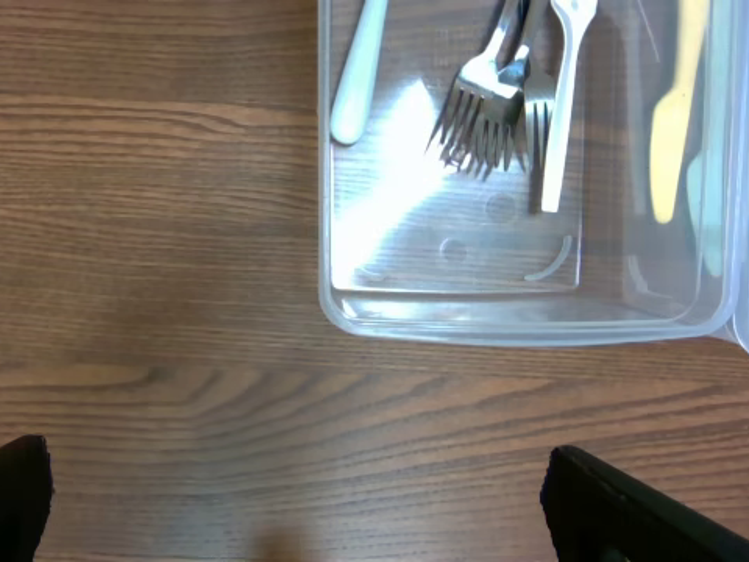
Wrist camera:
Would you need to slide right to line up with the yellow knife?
Yep
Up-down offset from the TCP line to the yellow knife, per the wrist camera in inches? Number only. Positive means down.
-1.1
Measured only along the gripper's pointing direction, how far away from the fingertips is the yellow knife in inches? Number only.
9.9
